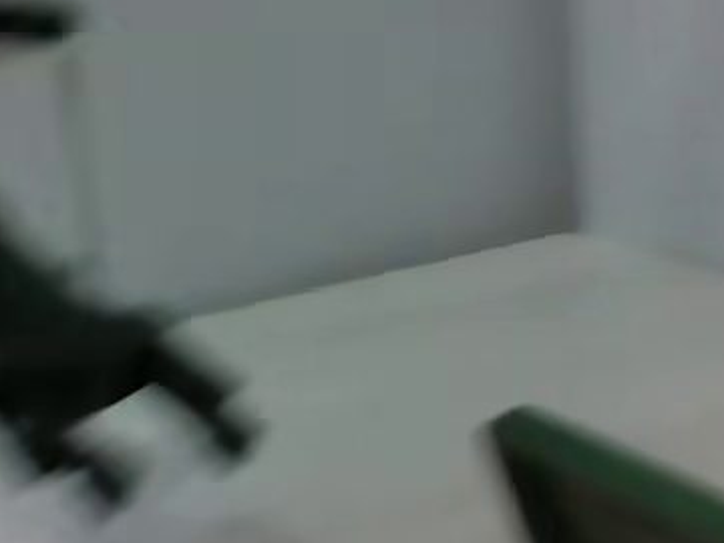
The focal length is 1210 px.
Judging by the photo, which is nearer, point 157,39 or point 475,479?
point 475,479

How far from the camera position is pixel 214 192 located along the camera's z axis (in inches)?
33.30

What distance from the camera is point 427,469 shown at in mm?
595

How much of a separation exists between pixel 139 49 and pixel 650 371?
1.257ft

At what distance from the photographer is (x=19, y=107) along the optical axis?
2.547 ft

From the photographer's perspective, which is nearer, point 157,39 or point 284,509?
point 284,509

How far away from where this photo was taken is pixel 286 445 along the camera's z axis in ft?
2.085

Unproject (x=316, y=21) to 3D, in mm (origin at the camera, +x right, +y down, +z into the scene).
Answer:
(-31, -173, 841)

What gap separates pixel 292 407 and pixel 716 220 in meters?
0.329

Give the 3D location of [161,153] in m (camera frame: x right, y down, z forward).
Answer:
(-0.136, -0.080, 0.822)

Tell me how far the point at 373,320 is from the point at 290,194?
0.125m

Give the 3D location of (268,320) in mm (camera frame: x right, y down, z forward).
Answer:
(-63, 34, 824)

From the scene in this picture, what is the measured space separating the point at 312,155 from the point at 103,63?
0.165 meters

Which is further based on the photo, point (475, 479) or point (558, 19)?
point (558, 19)

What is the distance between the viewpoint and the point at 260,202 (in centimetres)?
86.2

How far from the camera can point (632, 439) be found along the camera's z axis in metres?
0.598

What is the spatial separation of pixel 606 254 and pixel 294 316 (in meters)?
0.230

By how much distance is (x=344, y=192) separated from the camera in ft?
2.913

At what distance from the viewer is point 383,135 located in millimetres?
888

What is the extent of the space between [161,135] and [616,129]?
33.8 cm

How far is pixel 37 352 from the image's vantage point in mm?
448
